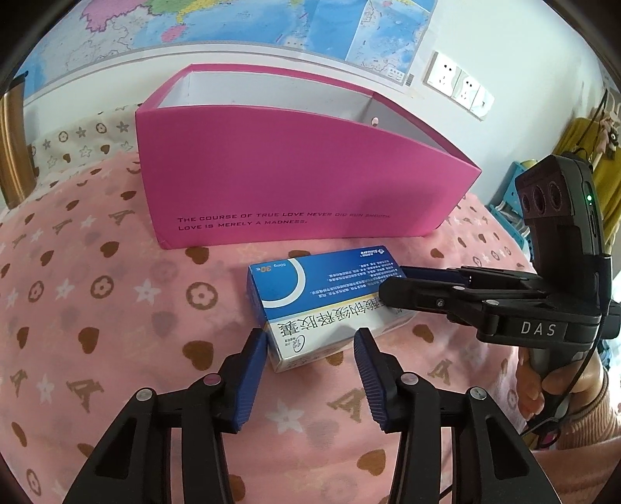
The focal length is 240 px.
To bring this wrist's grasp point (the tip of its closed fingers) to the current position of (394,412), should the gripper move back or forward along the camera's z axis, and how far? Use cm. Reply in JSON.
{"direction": "back", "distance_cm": 6.6}

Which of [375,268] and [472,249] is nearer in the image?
[375,268]

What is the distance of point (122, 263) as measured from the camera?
5.37 inches

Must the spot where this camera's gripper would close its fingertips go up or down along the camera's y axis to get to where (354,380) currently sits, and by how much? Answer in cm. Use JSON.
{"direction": "down", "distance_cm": 3.1}

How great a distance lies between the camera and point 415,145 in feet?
0.469

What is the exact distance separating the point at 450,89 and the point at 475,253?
382mm

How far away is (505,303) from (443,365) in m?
0.090

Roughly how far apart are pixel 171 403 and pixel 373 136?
0.565 ft

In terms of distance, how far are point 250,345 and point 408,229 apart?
20.2 centimetres

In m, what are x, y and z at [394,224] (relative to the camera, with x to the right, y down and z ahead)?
(0.081, -0.047, 0.220)

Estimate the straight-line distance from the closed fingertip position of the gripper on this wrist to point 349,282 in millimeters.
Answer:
40

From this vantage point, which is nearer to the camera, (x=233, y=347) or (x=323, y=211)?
(x=233, y=347)

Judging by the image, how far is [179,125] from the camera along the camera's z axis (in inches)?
3.53

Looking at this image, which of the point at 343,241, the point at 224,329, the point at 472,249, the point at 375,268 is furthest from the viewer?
the point at 472,249

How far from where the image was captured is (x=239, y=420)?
0.065 metres

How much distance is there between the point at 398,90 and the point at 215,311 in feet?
1.566

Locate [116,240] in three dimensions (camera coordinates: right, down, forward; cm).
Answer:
(-15.9, -2.6, 14.5)

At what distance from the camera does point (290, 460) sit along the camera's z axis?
3.74 inches

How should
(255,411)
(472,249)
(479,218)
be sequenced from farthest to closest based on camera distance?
(479,218)
(472,249)
(255,411)

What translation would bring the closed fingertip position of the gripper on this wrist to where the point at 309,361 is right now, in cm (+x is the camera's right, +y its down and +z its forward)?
(-0.1, 1.6, -0.1)

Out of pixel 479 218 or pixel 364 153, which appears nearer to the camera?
pixel 364 153

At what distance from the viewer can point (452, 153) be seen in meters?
0.212

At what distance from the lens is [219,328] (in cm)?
13.3

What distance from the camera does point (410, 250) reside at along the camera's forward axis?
0.762 ft

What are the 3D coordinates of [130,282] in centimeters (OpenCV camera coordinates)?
(-12.5, 0.6, 13.1)

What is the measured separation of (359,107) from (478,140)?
0.426 meters

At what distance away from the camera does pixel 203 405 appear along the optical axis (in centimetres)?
6.1
